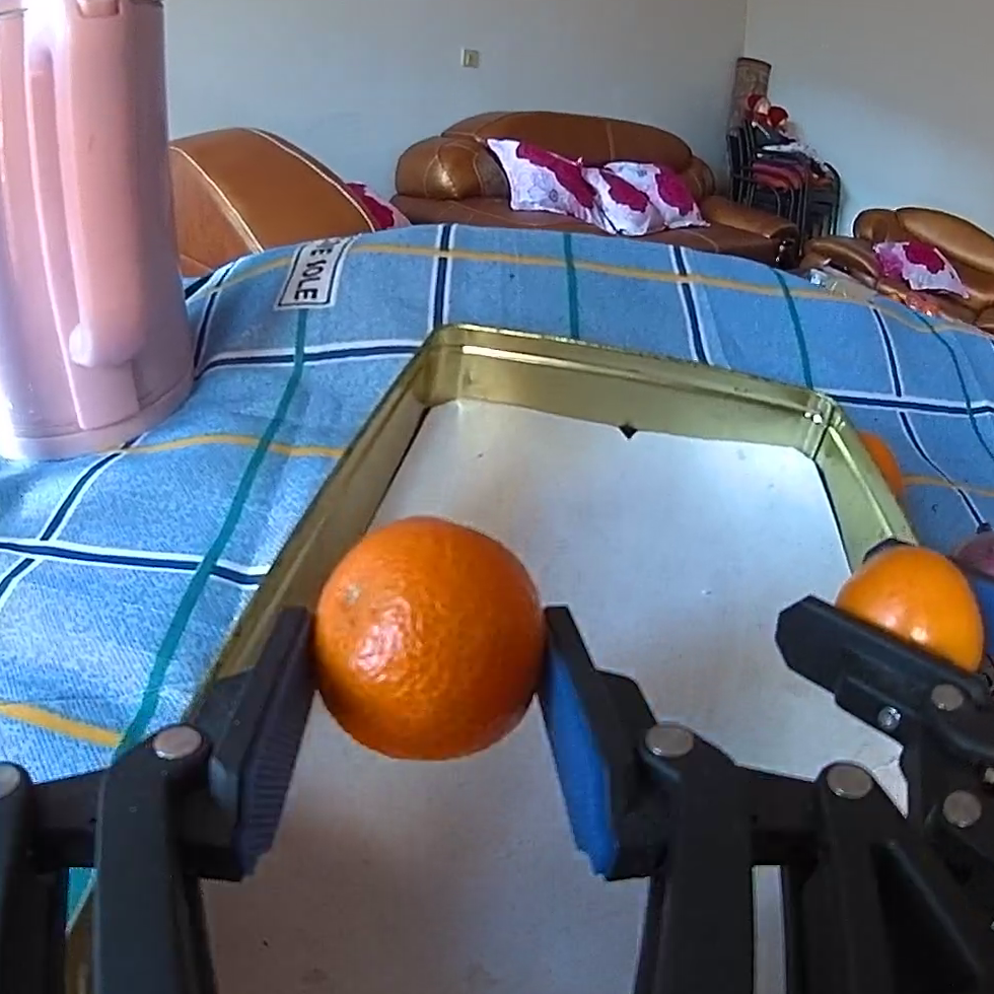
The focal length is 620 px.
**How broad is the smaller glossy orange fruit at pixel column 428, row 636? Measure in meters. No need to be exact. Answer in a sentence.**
The real width of the smaller glossy orange fruit at pixel column 428, row 636 is roughly 0.04 m.

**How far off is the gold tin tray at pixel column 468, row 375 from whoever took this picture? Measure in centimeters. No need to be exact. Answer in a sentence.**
Looking through the camera, the gold tin tray at pixel column 468, row 375 is about 29 cm away.

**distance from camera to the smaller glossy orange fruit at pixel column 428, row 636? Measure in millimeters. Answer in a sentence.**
Seen from the camera, the smaller glossy orange fruit at pixel column 428, row 636 lies at a depth of 98 mm.

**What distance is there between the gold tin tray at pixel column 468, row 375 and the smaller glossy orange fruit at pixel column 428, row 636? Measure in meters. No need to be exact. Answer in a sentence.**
Between the gold tin tray at pixel column 468, row 375 and the smaller glossy orange fruit at pixel column 428, row 636, the distance is 0.21 m.

